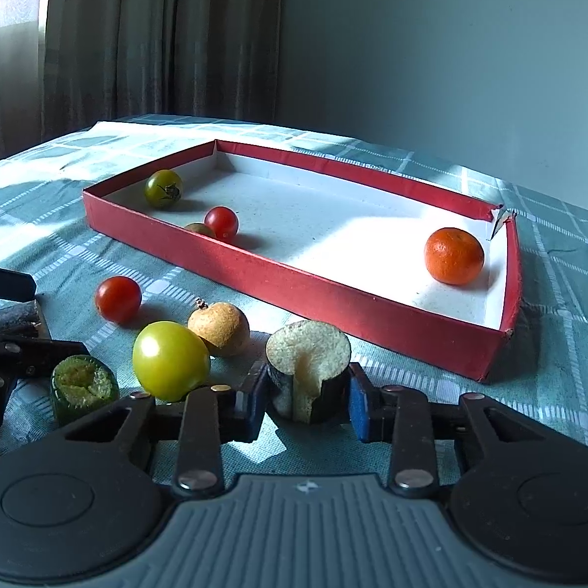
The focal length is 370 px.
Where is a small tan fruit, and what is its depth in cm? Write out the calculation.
Position in the image: (221, 324)
Edge pixels: (215, 356), (222, 302)
Apparent size = √((222 − 215)² + (356 − 302)²) = 54 px
Actual size ≈ 2.6 cm
Depth = focal length × actual size / apparent size = 370 × 2.6 / 54 = 17.8 cm
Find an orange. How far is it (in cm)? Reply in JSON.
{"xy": [454, 253], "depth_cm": 23.4}
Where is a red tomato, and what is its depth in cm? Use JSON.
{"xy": [117, 298], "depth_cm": 18.3}
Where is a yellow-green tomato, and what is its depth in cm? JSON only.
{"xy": [168, 355], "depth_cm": 14.3}
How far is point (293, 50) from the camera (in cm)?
113.6
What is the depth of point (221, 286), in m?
0.227
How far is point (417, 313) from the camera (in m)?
0.171
